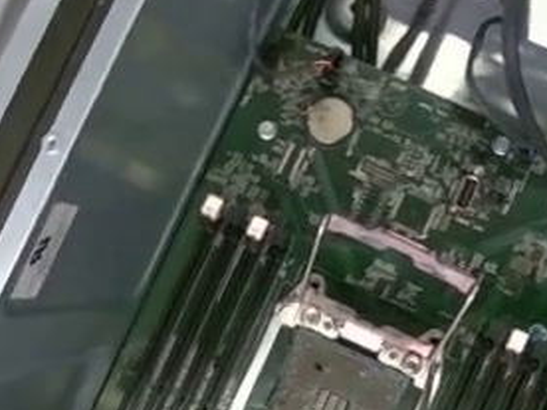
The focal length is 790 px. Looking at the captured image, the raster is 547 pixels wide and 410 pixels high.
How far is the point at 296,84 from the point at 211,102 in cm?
4.5

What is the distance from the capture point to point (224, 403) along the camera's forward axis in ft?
1.096

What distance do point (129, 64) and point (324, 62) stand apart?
4.99 inches

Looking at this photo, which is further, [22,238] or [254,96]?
[254,96]

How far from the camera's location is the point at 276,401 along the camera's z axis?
12.96 inches

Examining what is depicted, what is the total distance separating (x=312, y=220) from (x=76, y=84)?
0.511 ft

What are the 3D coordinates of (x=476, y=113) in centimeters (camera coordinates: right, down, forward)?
(8.7, -3.9, 33.1)

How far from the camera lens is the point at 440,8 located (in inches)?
13.85

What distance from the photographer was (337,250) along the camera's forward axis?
1.097 feet

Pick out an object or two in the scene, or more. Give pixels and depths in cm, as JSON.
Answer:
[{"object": "cpu cover", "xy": [425, 258], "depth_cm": 32.3}]

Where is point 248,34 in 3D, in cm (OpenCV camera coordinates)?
(-0.9, -6.9, 32.4)

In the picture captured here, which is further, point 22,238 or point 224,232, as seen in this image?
point 224,232

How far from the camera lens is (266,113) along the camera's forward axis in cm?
34.5

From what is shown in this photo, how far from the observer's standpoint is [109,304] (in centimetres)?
31.2

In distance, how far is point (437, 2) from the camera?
0.352 m

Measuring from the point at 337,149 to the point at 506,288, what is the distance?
93 mm

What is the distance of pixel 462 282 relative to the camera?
1.065 feet

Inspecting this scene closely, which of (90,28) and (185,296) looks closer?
(90,28)
